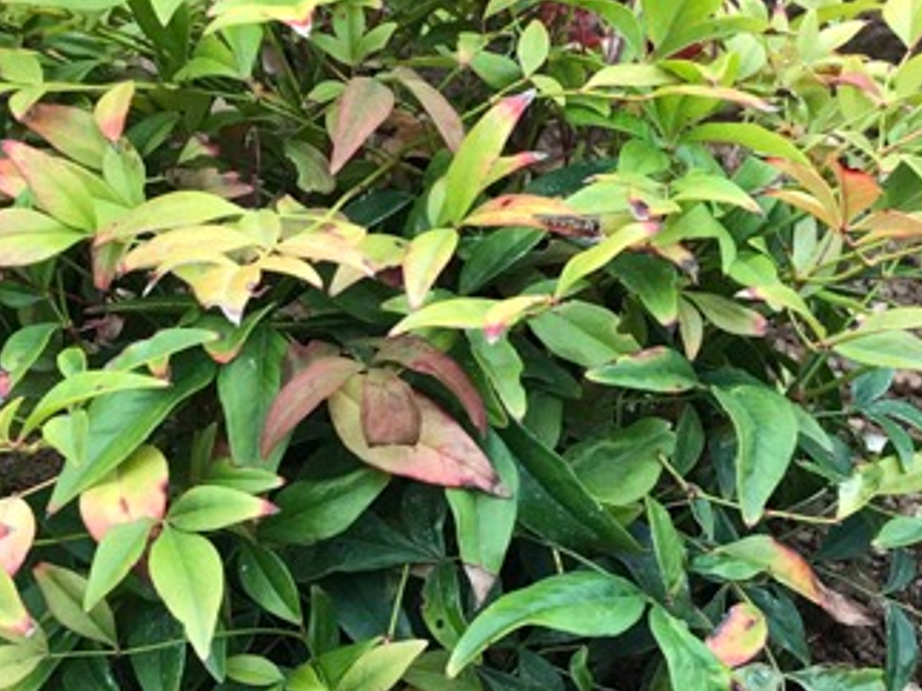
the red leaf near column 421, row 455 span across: 2.2 cm.
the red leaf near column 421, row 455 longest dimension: 5.0 cm.
